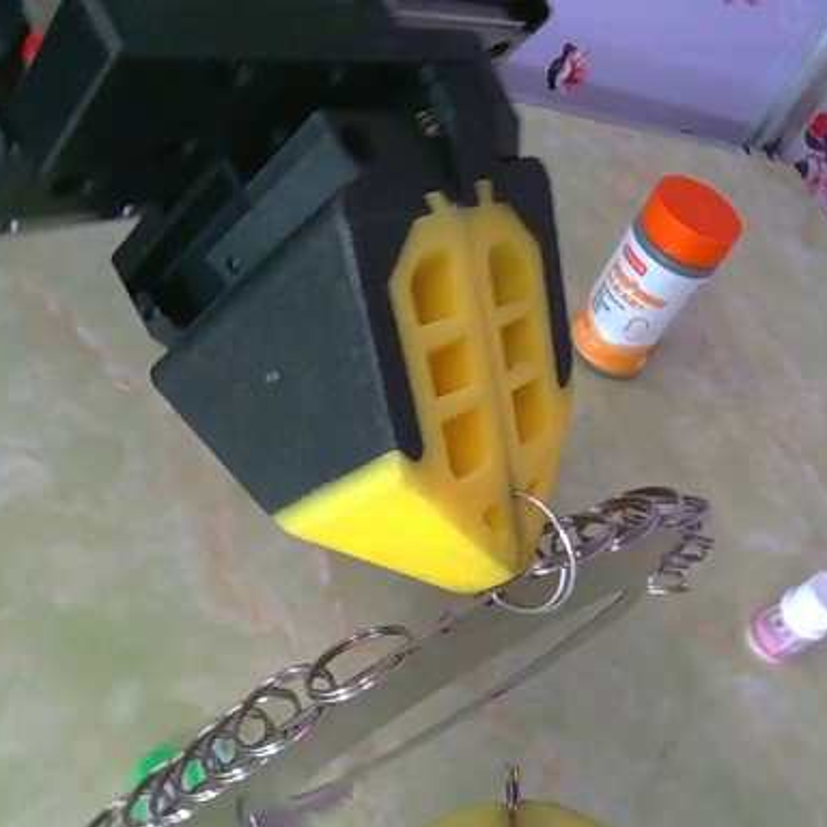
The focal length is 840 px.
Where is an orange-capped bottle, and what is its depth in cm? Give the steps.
Position in the image: (690, 227)
Edges: (594, 366), (712, 189)
Span in pixels = √((712 − 594)² + (366 − 189)²) = 213 px
True span ≈ 11.4 cm
Distance = focal length × true span / span in pixels = 840 × 11.4 / 213 = 45.0 cm
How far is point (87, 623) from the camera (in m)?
0.312
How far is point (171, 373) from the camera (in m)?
0.143
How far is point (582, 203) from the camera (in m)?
0.600
